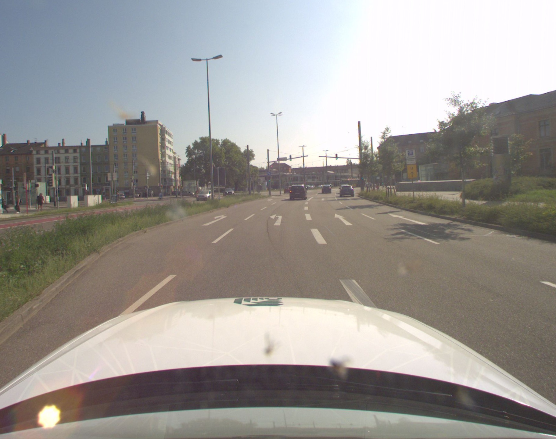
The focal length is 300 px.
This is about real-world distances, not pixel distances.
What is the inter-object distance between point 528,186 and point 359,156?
16.7 metres

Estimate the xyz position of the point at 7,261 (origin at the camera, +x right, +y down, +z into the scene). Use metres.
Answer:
(-5.44, 0.83, 5.62)

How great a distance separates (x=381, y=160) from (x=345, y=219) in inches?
546

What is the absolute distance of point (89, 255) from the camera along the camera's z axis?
610 centimetres

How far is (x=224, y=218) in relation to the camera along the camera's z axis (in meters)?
15.0

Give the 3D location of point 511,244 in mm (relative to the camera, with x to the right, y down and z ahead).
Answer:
(5699, 562, 7904)

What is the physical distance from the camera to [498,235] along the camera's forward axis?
930cm

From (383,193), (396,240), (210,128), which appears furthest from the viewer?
(383,193)

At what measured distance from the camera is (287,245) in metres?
7.83

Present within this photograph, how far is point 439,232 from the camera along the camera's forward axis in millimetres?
10015

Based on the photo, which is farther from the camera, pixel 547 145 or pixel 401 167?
pixel 547 145

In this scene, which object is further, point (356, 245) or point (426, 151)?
point (426, 151)

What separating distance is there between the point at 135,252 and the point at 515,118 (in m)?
58.4

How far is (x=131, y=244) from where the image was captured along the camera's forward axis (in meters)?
7.93

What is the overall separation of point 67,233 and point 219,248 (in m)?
4.30

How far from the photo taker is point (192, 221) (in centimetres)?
1367

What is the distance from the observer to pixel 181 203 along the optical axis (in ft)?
57.8

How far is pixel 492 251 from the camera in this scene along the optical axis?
718cm

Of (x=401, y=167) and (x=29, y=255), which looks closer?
(x=29, y=255)

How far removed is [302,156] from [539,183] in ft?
88.0

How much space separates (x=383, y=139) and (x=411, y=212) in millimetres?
10627

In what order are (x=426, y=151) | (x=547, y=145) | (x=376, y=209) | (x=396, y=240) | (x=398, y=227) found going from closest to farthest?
(x=396, y=240)
(x=398, y=227)
(x=426, y=151)
(x=376, y=209)
(x=547, y=145)

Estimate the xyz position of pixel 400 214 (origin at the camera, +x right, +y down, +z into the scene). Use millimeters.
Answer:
(6274, -321, 16010)
